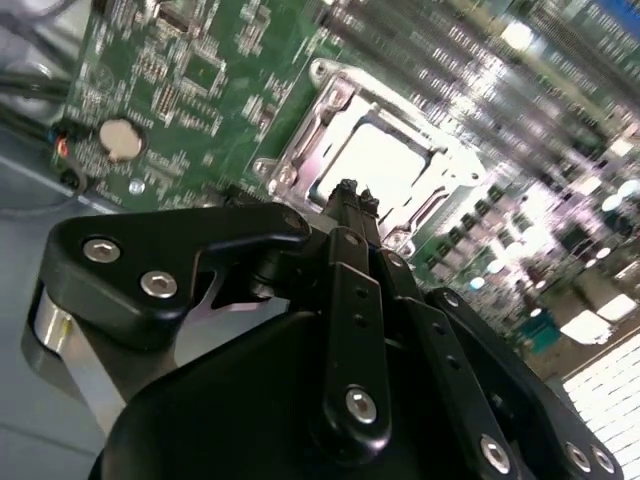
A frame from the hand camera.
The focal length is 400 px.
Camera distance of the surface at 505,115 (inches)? 7.3 inches
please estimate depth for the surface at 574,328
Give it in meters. 0.218 meters
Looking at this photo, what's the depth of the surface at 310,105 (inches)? 7.3 inches
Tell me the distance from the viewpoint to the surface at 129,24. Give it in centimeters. 17.1 centimeters
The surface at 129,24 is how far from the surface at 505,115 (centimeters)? 17.4 centimeters
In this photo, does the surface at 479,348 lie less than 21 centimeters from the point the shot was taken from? yes
